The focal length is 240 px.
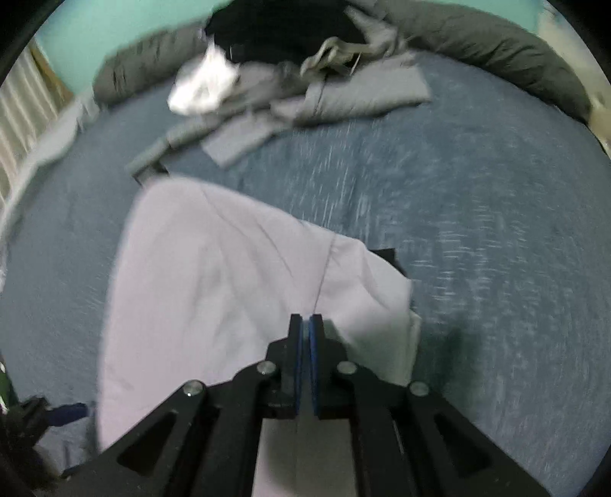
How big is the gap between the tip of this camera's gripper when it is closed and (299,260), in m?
0.037

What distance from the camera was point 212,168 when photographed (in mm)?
243

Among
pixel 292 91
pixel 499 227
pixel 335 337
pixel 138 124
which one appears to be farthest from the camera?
pixel 138 124

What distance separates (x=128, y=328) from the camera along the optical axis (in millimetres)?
118

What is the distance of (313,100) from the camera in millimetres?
230

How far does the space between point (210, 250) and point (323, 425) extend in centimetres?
11.2

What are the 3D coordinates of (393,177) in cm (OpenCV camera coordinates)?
(8.4, -7.8, 19.8)

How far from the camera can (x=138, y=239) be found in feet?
0.453

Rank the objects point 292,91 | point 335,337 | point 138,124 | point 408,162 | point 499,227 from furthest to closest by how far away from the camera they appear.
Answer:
1. point 138,124
2. point 292,91
3. point 408,162
4. point 499,227
5. point 335,337

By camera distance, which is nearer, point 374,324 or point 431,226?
point 374,324

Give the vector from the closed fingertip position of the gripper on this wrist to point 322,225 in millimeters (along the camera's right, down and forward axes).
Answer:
(14, -66, 58)

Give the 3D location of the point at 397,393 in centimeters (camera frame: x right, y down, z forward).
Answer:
(3.1, 4.4, 6.5)

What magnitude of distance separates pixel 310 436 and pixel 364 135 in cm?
27.5

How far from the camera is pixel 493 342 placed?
0.122 metres

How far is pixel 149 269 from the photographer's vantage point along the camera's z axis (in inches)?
5.08

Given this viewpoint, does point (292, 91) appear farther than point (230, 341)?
Yes

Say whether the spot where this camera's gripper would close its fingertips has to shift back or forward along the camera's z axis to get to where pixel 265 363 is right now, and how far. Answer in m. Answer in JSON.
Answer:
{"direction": "back", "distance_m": 0.052}

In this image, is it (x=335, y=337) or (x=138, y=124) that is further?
(x=138, y=124)

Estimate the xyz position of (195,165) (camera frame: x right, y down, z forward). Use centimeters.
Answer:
(-13.5, -11.9, 25.2)

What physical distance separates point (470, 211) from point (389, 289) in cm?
13.2

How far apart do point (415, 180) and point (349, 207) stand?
7.4 centimetres

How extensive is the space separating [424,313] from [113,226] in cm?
36.2

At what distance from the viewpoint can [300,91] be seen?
246mm

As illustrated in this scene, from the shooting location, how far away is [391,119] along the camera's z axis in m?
0.242

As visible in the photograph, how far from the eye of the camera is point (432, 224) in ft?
0.561

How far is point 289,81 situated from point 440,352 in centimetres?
32.7

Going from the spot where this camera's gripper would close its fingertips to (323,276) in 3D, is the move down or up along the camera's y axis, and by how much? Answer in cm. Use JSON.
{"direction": "up", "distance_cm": 2.9}
